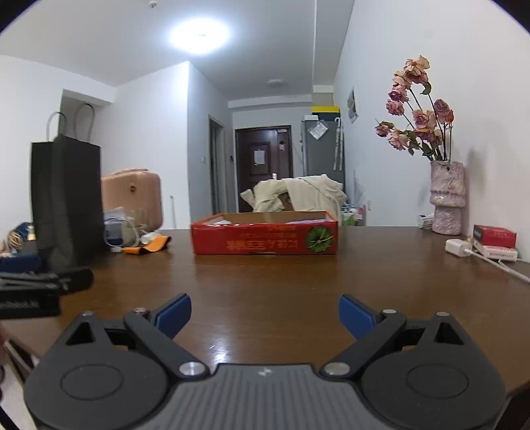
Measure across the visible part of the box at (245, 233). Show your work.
Physical span ≈ 32.3 cm
Opposite edges: (191, 233), (337, 233)
Span in pixels = 337 - 191 = 146 px
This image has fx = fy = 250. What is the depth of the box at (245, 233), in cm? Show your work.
Depth = focal length × physical span / span in pixels = 250 × 32.3 / 146 = 55.3 cm
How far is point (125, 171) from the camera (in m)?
0.774
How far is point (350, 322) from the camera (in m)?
0.114
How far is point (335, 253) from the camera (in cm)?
51.7
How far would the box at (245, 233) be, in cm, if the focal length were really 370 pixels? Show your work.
Depth = focal length × physical span / span in pixels = 370 × 32.3 / 146 = 81.9 cm
